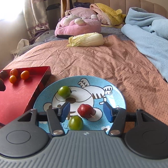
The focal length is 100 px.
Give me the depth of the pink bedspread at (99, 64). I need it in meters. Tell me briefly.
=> The pink bedspread at (99, 64) appears at a camera distance of 0.350 meters.
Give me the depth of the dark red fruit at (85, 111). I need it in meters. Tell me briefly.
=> The dark red fruit at (85, 111) appears at a camera distance of 0.180 meters.
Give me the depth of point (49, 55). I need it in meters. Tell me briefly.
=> Point (49, 55) appears at a camera distance of 0.451 meters.
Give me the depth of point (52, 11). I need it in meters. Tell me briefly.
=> Point (52, 11) appears at a camera distance of 1.403 meters.
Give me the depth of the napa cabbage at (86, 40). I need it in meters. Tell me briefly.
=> The napa cabbage at (86, 40) appears at a camera distance of 0.472 meters.
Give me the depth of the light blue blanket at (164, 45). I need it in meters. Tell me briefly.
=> The light blue blanket at (164, 45) appears at a camera distance of 0.265 meters.
